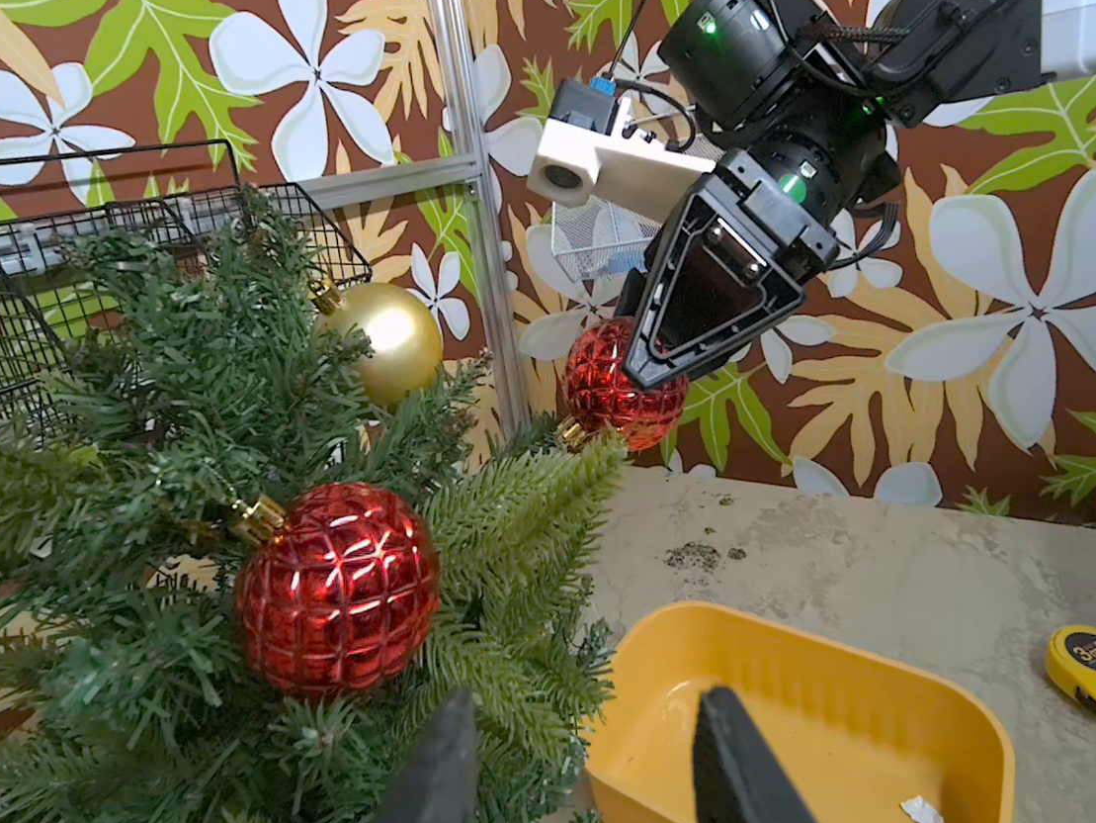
Along the camera's axes, how far is it from the yellow tray near <878, 735> to the faceted red ornament near <337, 591> in each of left/right, up/down and forward/back? In millimeters, please. Positive means left and up and forward.
Answer:
[+261, +186, -281]
If we moved the gold ball instead of the camera, which way sideways would it need to go to be horizontally centred in the photo?
Answer:
right
Taking the yellow tray near <878, 735> as the starting point, is the gold ball up or down in the frame?
Answer:
up
Is the faceted red ornament over 24 mm across?
Answer:
Yes
Is the gold ball at a larger or smaller distance from the camera than the faceted red ornament? Say farther or closer.
Answer:
farther
